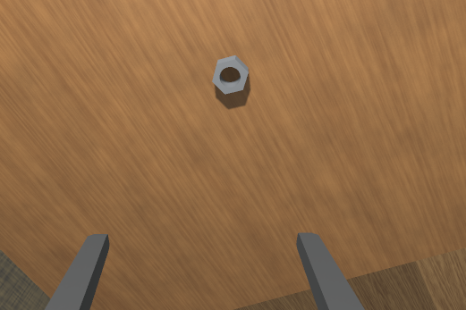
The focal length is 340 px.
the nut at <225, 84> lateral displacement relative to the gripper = 26 millimeters to the right
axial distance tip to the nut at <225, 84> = 243 millimeters
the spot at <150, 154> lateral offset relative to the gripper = 59 millimeters to the left
